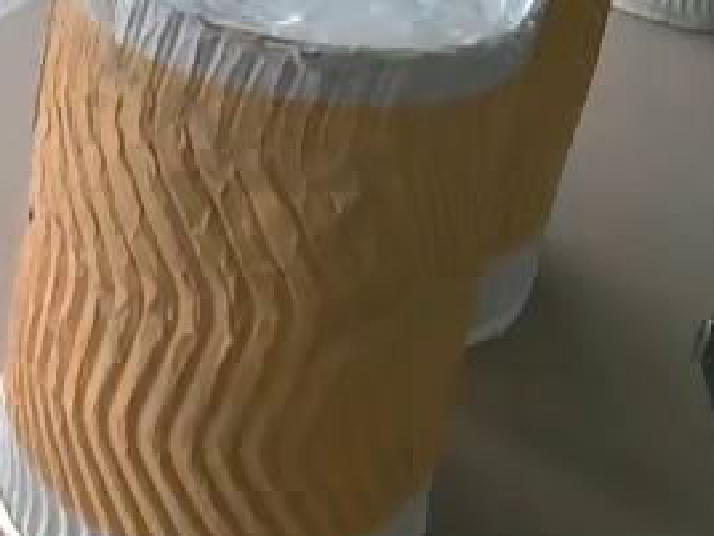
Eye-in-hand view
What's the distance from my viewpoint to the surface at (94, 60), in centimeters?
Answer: 11.0 cm.
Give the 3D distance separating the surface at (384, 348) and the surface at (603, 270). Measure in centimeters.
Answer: 11.0 cm.
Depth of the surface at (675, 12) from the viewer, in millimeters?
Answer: 330 mm.
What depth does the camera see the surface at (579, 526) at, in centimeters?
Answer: 16.5 cm.
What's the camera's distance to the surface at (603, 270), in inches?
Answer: 8.8 in.
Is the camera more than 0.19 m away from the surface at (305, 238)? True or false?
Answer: False.
